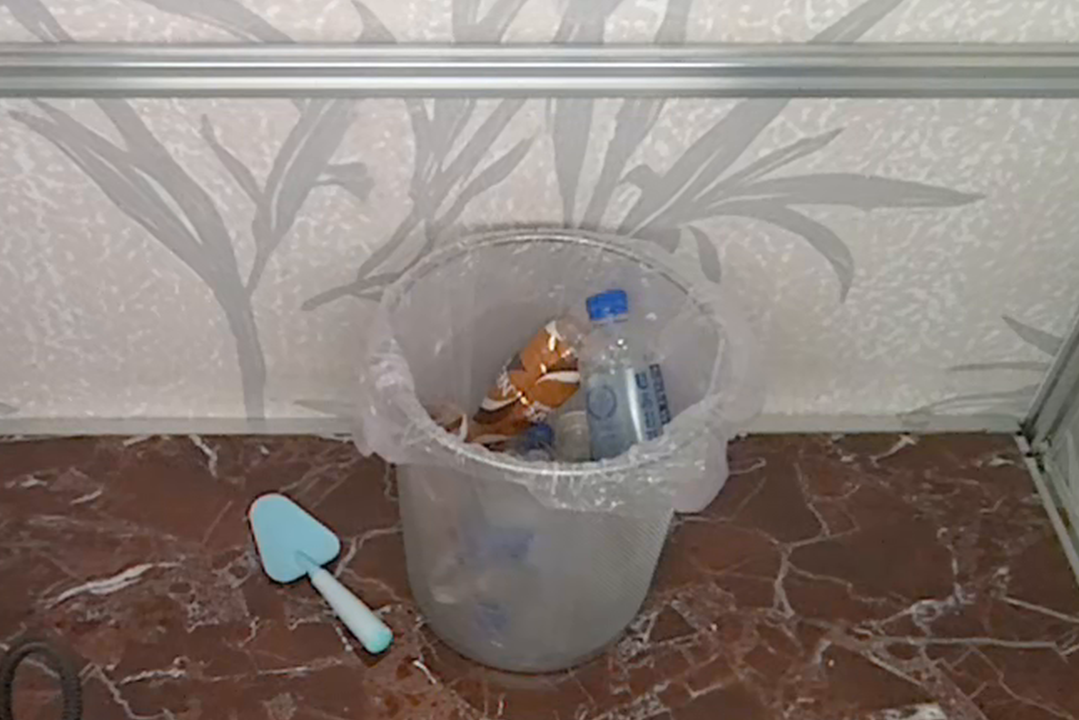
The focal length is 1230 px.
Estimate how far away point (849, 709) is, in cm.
103.7
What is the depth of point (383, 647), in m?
1.06
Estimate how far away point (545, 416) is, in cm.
105.1
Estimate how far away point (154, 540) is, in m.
1.15
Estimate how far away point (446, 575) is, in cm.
100.4
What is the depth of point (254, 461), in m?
1.22
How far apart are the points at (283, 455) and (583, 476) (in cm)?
46.9
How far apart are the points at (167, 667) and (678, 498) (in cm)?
47.6
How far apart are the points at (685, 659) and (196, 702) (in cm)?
42.3
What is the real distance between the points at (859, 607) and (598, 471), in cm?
41.7
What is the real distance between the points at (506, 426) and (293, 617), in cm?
25.4
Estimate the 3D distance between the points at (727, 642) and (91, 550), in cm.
58.7
